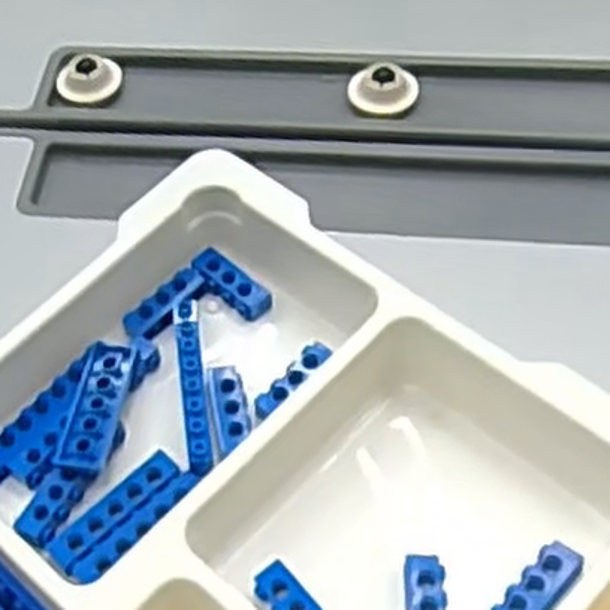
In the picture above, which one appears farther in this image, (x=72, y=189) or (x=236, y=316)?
(x=72, y=189)

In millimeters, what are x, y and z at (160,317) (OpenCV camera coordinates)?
(-50, 4, 394)

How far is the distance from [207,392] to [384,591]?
0.084m

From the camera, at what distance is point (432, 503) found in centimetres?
35.8

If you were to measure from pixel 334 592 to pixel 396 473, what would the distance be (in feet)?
0.145

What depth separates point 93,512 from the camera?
350 mm

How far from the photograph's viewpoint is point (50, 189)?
448 millimetres

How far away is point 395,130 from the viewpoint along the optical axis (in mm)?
460

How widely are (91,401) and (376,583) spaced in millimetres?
107

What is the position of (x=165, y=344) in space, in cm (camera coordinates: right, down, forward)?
(-4.8, 1.3, 38.6)

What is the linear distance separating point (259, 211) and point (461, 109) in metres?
0.114

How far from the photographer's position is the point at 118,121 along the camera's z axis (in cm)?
47.1

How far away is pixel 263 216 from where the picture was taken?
1.282 ft

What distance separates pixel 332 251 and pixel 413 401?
55 millimetres

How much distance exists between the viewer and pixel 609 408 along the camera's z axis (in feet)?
1.121

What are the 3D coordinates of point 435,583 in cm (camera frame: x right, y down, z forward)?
(3.7, 8.0, 33.5)

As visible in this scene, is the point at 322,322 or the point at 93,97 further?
the point at 93,97

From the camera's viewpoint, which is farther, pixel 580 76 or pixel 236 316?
pixel 580 76

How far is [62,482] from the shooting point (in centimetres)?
35.7

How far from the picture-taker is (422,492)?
0.360 m

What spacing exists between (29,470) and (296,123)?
0.614 feet
